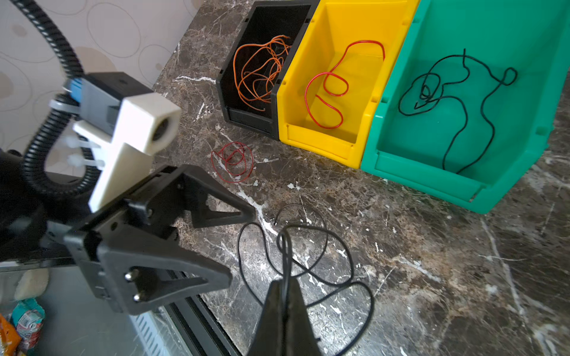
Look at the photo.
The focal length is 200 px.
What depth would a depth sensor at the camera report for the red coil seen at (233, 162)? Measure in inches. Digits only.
14

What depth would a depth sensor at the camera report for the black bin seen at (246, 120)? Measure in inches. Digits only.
13

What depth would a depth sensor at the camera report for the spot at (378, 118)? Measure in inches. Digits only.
8

